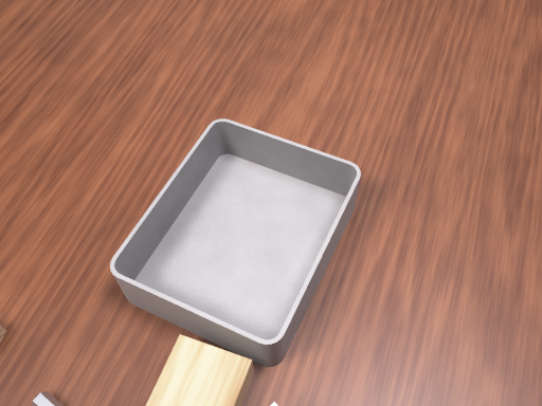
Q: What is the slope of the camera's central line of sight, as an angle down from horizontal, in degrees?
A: 56 deg
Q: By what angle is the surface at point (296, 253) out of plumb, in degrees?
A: 90 deg
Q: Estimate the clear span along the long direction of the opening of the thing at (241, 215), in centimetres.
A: 11.6 cm
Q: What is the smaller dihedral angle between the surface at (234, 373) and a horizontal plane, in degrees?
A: 0 deg
